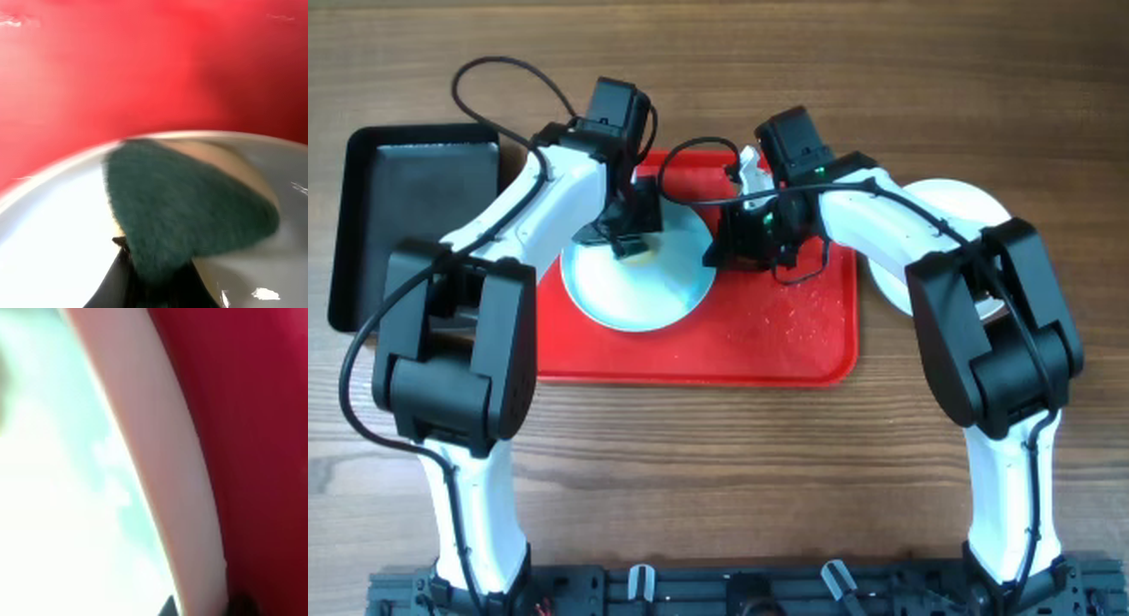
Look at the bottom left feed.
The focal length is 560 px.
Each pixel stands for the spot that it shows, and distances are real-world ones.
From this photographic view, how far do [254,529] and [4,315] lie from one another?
6.5 cm

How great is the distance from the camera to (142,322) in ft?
0.277

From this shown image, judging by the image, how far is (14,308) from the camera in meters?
0.109

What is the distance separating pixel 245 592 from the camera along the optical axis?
0.304ft

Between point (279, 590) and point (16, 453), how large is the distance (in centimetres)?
6.6

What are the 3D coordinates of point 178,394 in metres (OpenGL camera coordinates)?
(0.004, 0.010, -0.086)

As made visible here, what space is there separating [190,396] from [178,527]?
21 mm

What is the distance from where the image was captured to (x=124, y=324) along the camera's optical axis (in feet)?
0.270

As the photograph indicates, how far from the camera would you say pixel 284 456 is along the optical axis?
0.079 meters

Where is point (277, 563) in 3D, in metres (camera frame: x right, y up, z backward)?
(0.020, -0.016, -0.087)

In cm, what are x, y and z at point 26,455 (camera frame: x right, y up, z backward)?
(-2.7, 0.2, -12.4)

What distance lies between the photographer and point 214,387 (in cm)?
8.3

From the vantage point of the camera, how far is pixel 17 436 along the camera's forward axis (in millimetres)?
124

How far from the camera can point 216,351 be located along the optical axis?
0.265ft

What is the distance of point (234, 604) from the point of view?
87mm
